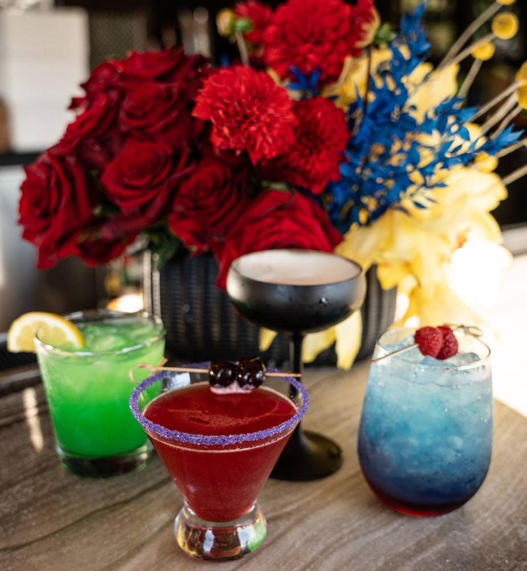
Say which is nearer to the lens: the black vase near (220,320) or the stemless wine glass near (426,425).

the stemless wine glass

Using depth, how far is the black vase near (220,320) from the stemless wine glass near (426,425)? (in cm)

23.5 cm

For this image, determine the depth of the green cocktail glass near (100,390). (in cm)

70.6 cm

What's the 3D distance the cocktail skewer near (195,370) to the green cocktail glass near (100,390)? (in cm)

7.7 cm

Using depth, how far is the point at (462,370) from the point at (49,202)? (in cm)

32.1 cm

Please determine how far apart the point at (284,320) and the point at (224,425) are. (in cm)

8.5 cm

